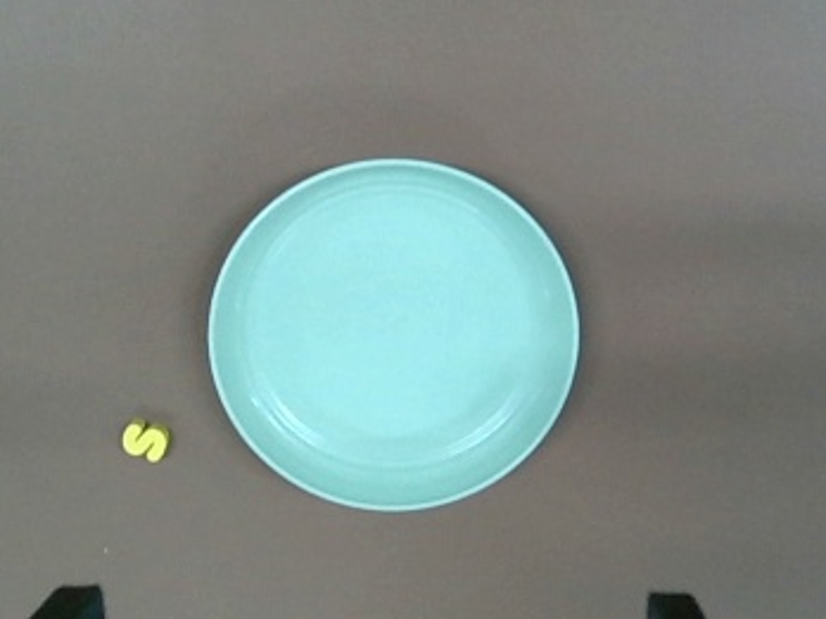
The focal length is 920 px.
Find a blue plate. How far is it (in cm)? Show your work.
Position in the image: (395, 333)
Opposite edges: (210, 334), (577, 334)
Apparent size = 577 − 210 = 367 px
Actual size ≈ 19.7 cm
Distance from the camera = focal length × actual size / apparent size = 920 × 19.7 / 367 = 49.4 cm
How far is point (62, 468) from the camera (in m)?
0.528
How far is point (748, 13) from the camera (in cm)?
48.1
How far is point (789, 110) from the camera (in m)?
0.495
